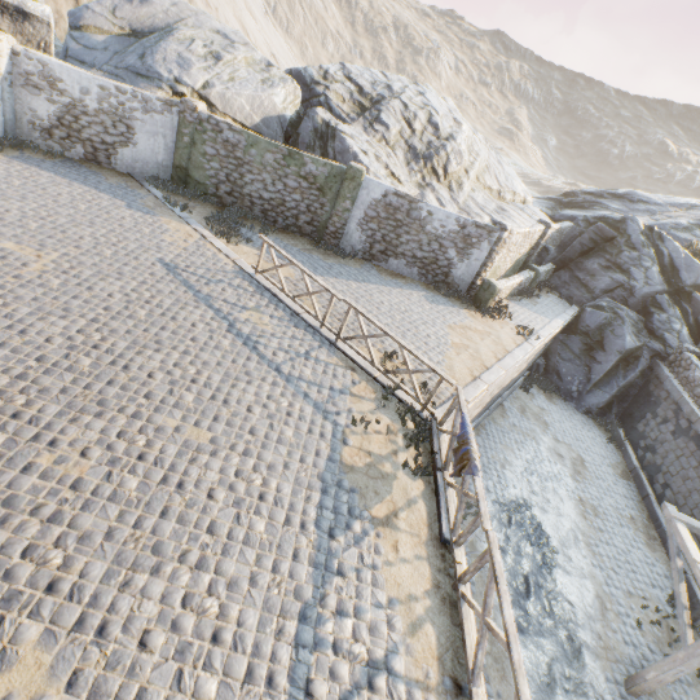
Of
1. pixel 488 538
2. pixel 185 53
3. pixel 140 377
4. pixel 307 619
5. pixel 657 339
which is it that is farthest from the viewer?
pixel 657 339

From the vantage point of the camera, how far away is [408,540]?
7.10 m

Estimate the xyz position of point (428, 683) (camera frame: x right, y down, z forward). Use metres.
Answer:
(1.00, 4.27, 5.52)

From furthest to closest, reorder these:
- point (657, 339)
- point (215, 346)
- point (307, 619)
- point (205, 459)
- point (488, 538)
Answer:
point (657, 339) → point (215, 346) → point (205, 459) → point (488, 538) → point (307, 619)

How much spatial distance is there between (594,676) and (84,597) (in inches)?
438

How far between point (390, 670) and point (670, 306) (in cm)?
2185

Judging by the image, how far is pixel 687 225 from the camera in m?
24.4

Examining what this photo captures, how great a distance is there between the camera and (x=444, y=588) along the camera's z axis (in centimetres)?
666

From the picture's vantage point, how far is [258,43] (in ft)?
149

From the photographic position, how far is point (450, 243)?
16.1m

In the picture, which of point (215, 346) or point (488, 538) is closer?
point (488, 538)

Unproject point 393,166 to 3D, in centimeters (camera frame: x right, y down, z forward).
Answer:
(205, -875, 1940)

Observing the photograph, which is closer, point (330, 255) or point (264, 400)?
point (264, 400)

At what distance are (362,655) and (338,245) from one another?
44.6 feet

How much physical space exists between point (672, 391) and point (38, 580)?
2135 cm

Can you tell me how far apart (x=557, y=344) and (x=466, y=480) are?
15.9 m

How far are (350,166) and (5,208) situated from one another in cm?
1047

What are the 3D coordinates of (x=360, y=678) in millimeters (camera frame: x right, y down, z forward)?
(115, 4045, 5279)

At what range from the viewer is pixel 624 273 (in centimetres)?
2072

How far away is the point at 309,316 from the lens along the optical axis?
11600mm

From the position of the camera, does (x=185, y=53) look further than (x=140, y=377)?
Yes

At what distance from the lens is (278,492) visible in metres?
6.90

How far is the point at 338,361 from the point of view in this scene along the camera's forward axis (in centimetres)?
1046
